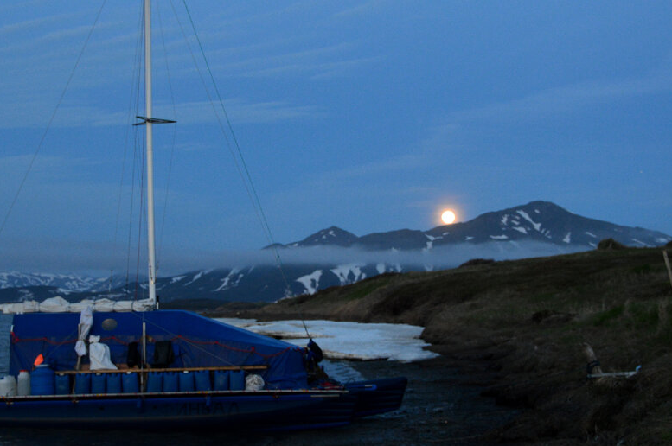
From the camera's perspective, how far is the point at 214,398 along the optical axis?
2072 centimetres

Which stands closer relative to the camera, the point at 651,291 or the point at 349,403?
the point at 349,403

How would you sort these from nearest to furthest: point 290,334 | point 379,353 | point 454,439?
point 454,439 → point 379,353 → point 290,334

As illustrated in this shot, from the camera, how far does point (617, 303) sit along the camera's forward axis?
41.8 m

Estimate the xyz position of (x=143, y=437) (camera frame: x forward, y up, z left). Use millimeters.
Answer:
(20279, -5928, 5333)

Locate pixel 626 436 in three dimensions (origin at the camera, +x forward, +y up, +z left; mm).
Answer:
(12519, -3439, -4655)

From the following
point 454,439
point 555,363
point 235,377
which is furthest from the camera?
point 555,363

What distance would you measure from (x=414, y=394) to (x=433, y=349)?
16215 millimetres

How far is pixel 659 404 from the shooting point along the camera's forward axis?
47.7ft

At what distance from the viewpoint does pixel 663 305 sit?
25677 mm

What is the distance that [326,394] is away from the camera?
68.9 feet

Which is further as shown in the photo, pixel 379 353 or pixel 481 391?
pixel 379 353

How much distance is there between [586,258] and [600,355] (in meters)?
50.1

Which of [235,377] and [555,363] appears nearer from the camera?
[235,377]

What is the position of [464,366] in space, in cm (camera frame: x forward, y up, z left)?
(3364, -636, -565)

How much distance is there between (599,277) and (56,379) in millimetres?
42383

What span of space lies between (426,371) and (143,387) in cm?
1604

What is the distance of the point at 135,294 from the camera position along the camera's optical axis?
22205 millimetres

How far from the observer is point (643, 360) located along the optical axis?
67.3 feet

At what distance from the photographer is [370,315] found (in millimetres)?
77072

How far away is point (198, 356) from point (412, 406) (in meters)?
7.12

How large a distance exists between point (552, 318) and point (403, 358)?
791cm

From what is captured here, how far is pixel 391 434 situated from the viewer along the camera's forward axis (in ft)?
64.9
